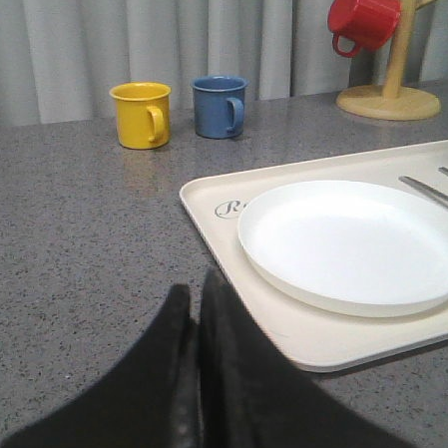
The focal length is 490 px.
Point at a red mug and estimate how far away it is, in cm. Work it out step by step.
Position in the image: (364, 15)
Edges: (328, 23), (396, 23)
Apparent span = 396 − 328 = 68 px
True span ≈ 8.9 cm
Distance from the camera = focal length × true span / apparent span = 490 × 8.9 / 68 = 64.1 cm
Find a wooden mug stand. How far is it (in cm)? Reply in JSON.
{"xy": [393, 100], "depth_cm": 74.7}
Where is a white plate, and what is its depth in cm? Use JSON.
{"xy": [355, 248], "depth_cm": 40.7}
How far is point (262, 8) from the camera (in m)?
0.750
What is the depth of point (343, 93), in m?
0.795
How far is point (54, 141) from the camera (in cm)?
66.0
